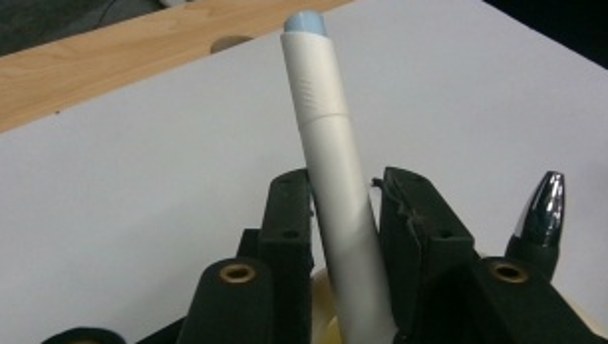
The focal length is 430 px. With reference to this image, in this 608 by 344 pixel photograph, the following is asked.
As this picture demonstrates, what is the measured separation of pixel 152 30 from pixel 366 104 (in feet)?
0.624

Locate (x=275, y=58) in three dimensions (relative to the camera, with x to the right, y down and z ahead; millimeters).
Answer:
(-22, -85, 328)

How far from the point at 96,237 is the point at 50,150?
66mm

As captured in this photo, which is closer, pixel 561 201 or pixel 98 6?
pixel 561 201

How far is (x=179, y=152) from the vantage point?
25.2 cm

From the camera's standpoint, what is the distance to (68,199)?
0.716ft

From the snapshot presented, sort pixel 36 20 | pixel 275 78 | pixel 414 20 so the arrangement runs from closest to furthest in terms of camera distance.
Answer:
1. pixel 275 78
2. pixel 414 20
3. pixel 36 20

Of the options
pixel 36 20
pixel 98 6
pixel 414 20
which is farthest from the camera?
pixel 98 6

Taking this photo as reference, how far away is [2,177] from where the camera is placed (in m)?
0.221

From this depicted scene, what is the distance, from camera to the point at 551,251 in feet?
0.316

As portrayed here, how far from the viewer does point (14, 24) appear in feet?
4.391

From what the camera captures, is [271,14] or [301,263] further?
[271,14]

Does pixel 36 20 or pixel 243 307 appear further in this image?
pixel 36 20

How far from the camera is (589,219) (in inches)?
10.57

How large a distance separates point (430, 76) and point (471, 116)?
50 mm

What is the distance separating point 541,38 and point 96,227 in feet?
1.380

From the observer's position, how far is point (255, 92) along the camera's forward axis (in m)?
0.298

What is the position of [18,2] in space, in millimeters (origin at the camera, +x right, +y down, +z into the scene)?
(-919, -543, 1411)

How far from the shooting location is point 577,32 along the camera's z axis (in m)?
0.683

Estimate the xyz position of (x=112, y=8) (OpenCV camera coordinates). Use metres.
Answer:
(-0.644, -0.547, 1.472)

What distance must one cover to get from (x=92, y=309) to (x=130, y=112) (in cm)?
12.7

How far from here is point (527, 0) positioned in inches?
29.17

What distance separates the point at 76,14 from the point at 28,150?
4.630 ft
